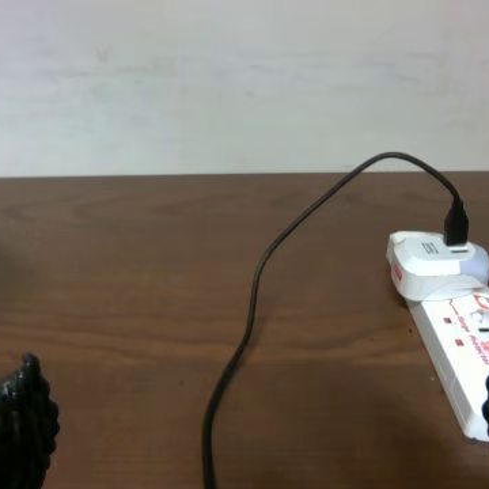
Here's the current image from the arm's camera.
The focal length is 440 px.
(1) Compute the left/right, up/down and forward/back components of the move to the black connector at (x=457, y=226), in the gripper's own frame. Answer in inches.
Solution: 5.8 inches to the right, 2.2 inches down, 9.4 inches forward.
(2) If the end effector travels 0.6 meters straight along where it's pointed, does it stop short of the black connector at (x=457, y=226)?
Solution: No.
